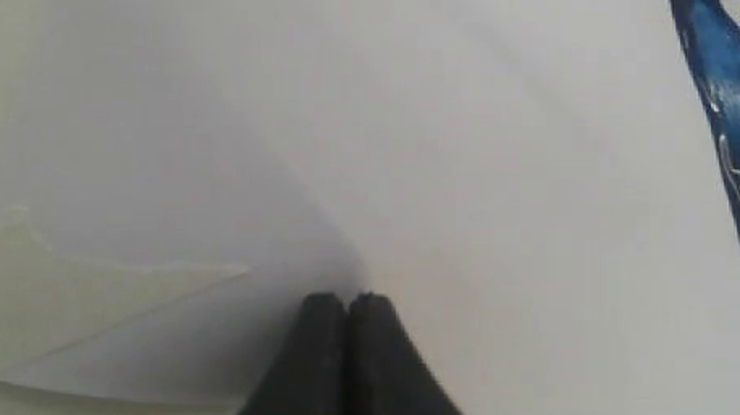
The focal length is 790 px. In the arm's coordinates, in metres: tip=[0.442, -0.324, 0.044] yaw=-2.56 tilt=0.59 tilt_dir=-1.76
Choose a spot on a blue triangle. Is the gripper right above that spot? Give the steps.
Blue triangle: at (737, 97)
Spot straight below the gripper: (310, 336)
Offset right in the image ≈ 0.101 m
Offset up in the image ≈ 0.045 m
Image right, in the arm's axes = (cos(yaw), sin(yaw)) = (cos(-2.56), sin(-2.56)) = (-0.836, -0.549)
Image up, in the arm's axes = (-sin(yaw), cos(yaw)) = (0.549, -0.836)
Move = offset right × image right + offset up × image up = 0.101 × (-0.836, -0.549) + 0.045 × (0.549, -0.836) = (-0.060, -0.093) m
Goal = tip + move = (0.442, -0.324) + (-0.060, -0.093) = (0.382, -0.417) m
Distance to move = √((-0.060)² + (-0.093)²) = 0.111 m
Lined up (within 0.02 m)? 0.111 ≥ 0.02, so no
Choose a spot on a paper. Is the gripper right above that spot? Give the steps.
Paper: at (469, 113)
Spot straight below the gripper: (310, 336)
Offset right in the image ≈ 0.031 m
Offset up in the image ≈ 0.038 m
Image right, in the arm's axes = (cos(yaw), sin(yaw)) = (cos(-2.56), sin(-2.56)) = (-0.836, -0.549)
Image up, in the arm's axes = (-sin(yaw), cos(yaw)) = (0.549, -0.836)
Move = offset right × image right + offset up × image up = 0.031 × (-0.836, -0.549) + 0.038 × (0.549, -0.836) = (-0.005, -0.049) m
Goal = tip + move = (0.442, -0.324) + (-0.005, -0.049) = (0.437, -0.373) m
Distance to move = √((-0.005)² + (-0.049)²) = 0.049 m
Lined up (within 0.02 m)? 0.049 ≥ 0.02, so no
